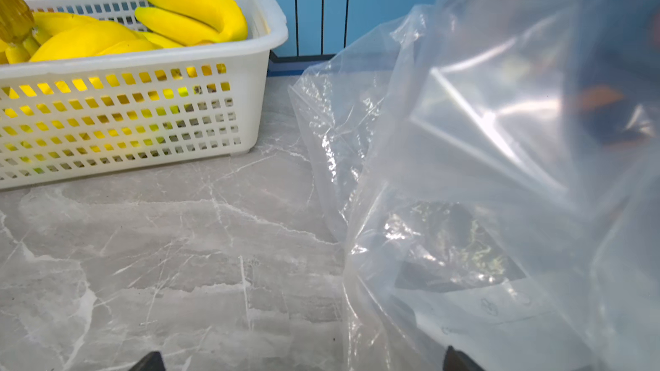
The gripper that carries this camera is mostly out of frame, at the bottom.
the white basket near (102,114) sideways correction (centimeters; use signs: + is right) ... -16
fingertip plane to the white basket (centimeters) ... 16
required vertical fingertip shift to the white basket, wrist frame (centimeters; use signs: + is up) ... 5
